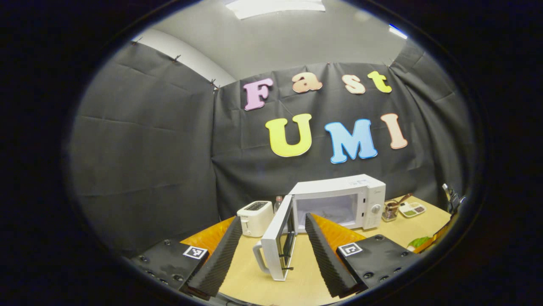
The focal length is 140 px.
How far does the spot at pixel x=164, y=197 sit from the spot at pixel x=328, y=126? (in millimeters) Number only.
1241

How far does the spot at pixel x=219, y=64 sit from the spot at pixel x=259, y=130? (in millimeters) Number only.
2533

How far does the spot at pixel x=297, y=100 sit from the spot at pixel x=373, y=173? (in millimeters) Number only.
885

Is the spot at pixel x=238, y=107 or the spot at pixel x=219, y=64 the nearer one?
spot at pixel x=238, y=107

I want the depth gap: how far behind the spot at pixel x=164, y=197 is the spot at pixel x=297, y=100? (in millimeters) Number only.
429

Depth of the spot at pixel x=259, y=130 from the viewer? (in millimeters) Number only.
1068

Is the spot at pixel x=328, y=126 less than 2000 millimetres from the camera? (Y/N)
Y

